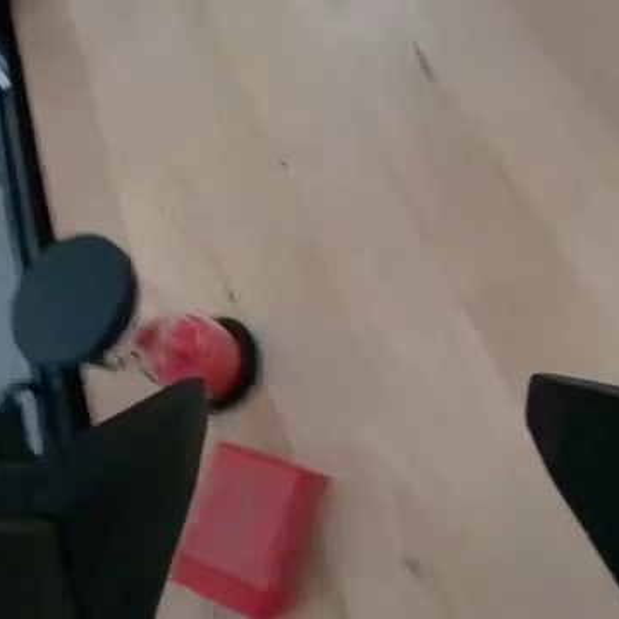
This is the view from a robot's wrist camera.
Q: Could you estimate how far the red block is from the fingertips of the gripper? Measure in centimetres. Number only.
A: 12.3
